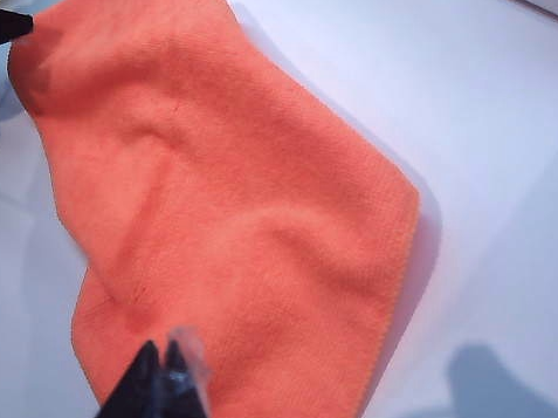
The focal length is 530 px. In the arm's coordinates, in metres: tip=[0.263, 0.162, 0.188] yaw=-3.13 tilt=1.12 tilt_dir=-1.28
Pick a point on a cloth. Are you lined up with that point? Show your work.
Cloth: pixel (228, 212)
Going straight down, the gripper lands at: (386, 400)
Gap right in the picture ≈ -0.063 m
Gap up in the picture ≈ 0.084 m
Picture right, in the arm's axes = (cos(yaw), sin(yaw)) = (cos(-3.13), sin(-3.13)) = (-1.000, -0.012)
Picture up, in the arm's axes = (-sin(yaw), cos(yaw)) = (0.012, -1.000)
Move = gap right * picture right + gap up * picture up = -0.063 * (-1.000, -0.012) + 0.084 * (0.012, -1.000) = (0.064, -0.083) m
Goal = tip + move = (0.263, 0.162) + (0.064, -0.083) = (0.327, 0.079) m
Distance to move = sqrt(0.064^2 + (-0.083)^2) = 0.105 m
Lined up (within 0.02 m)? 0.105 >= 0.02, so no
